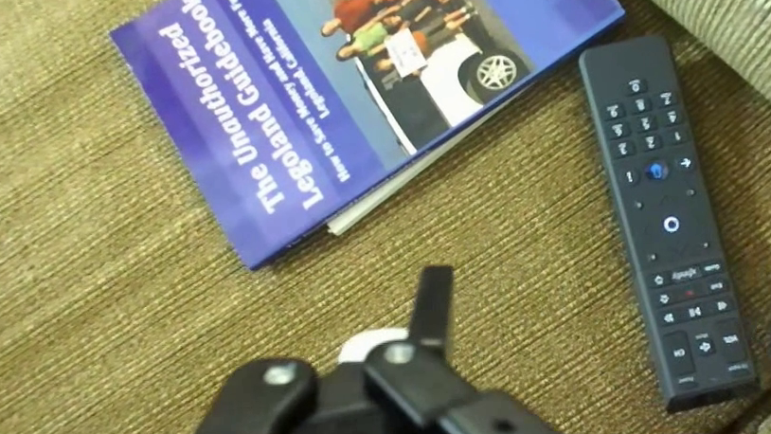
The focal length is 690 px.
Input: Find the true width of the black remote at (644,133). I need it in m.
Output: approx. 0.044 m
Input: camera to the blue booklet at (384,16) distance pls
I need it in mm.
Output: approx. 362 mm
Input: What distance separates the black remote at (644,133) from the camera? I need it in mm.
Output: approx. 336 mm
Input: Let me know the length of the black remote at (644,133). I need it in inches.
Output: approx. 7.0 in
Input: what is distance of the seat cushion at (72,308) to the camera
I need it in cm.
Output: approx. 36.5 cm
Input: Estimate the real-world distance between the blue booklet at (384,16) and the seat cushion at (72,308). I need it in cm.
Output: approx. 22.4 cm
